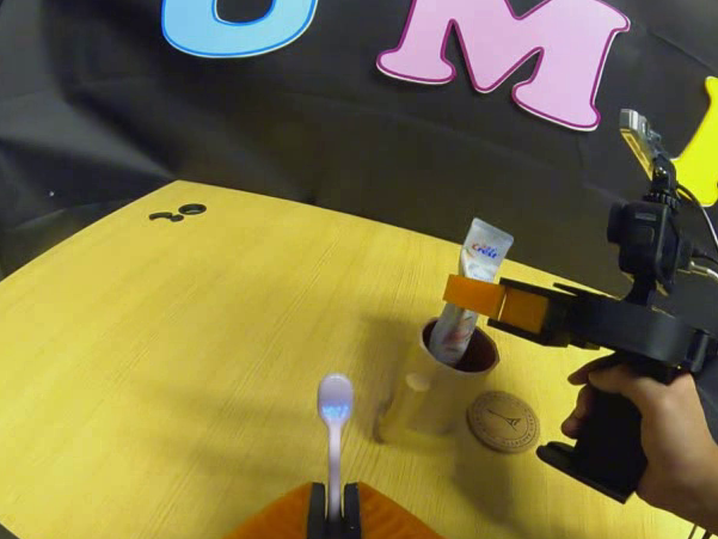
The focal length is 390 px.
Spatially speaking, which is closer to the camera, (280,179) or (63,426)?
(63,426)

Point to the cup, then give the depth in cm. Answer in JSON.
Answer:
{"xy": [439, 386], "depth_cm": 29.2}

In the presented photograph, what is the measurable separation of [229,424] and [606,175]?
67.2 cm

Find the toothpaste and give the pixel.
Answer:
(484, 251)

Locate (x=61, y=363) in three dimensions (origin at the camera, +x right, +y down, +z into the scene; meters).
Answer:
(-0.316, 0.101, 0.304)

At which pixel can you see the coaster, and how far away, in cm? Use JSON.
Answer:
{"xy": [503, 421], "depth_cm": 35.1}

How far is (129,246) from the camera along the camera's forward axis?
0.52m

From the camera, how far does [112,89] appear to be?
0.56 meters

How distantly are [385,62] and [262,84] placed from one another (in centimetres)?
21.2

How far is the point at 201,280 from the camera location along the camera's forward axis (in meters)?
0.48

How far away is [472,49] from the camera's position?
0.47 m

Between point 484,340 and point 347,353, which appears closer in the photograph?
point 484,340

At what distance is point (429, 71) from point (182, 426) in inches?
24.18

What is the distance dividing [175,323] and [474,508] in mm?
382

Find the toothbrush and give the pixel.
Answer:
[335, 427]

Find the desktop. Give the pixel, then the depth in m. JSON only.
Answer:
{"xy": [137, 361], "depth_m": 0.338}

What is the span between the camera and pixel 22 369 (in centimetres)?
27.9

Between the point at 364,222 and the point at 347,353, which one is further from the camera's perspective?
the point at 364,222

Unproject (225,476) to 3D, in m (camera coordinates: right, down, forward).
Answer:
(-0.108, 0.186, 0.252)

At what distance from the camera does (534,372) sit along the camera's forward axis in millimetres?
439

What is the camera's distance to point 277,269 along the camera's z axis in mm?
535

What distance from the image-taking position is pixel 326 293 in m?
0.50
